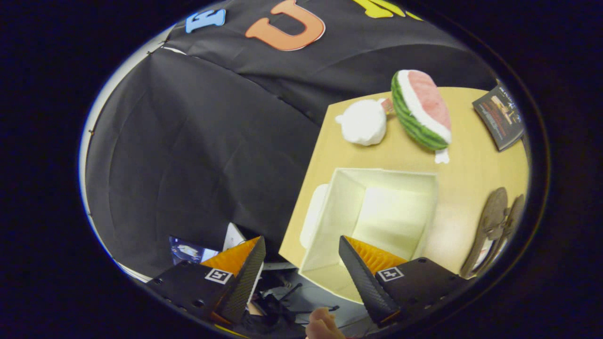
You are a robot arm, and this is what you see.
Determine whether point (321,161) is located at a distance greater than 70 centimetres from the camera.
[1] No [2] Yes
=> 1
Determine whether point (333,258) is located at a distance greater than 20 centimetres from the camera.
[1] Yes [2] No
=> 1
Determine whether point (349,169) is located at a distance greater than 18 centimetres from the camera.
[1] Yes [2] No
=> 1
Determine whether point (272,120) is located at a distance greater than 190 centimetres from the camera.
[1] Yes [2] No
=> 2
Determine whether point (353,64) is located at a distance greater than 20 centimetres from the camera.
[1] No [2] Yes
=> 2
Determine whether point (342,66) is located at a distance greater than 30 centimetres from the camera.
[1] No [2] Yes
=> 2
